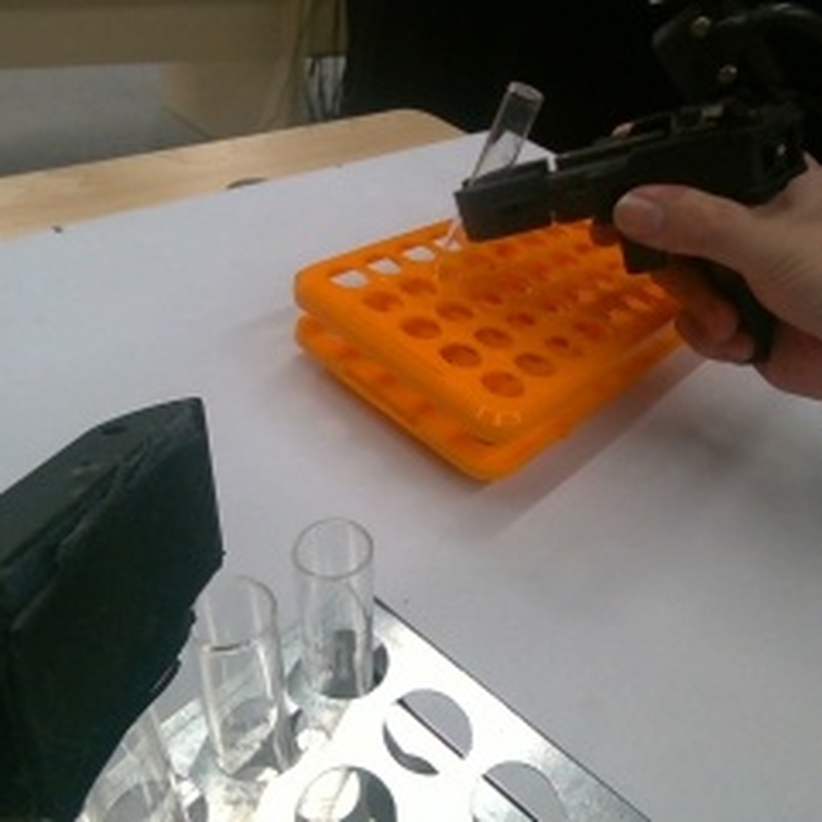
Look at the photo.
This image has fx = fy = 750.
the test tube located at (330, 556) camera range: 14 cm
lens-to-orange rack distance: 32 cm
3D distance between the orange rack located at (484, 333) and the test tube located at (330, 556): 19 cm
